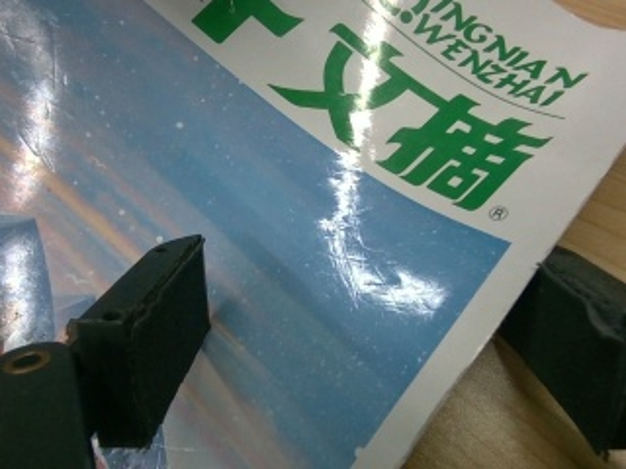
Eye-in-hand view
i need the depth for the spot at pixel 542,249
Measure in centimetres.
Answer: 8.1
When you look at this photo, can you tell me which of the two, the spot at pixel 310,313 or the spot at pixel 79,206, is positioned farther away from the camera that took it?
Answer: spot at pixel 79,206
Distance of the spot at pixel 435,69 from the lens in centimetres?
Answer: 12.1
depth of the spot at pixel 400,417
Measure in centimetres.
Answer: 8.7
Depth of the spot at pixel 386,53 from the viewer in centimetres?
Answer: 12.5
